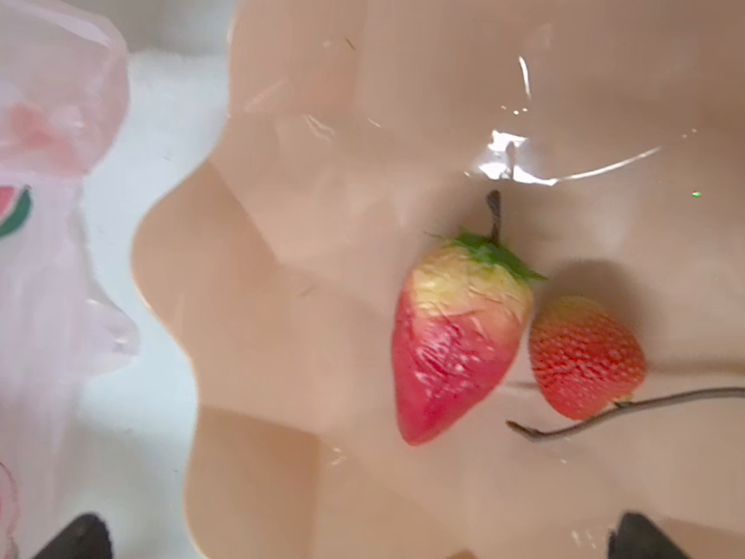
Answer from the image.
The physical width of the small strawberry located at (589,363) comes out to 4 centimeters.
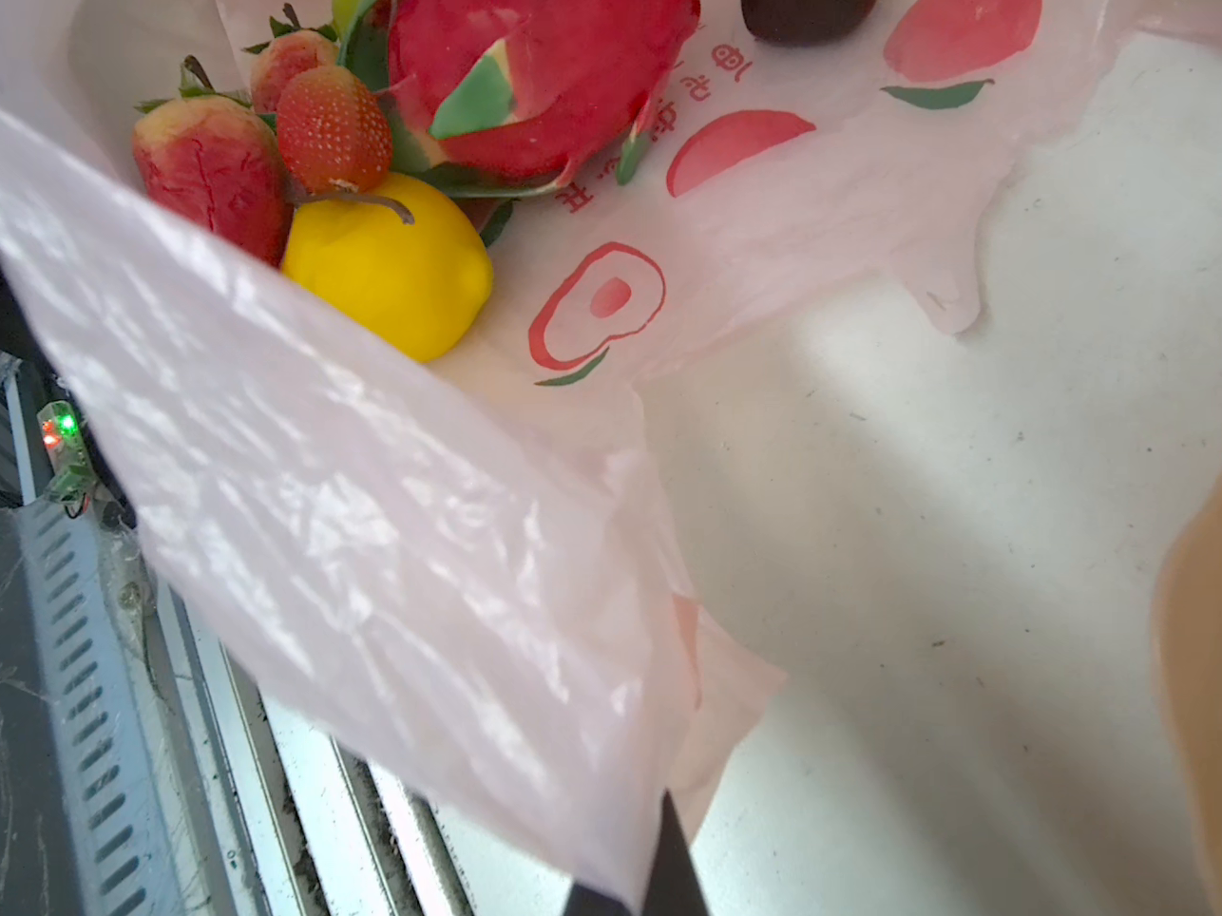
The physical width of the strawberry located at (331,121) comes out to 4 centimeters.
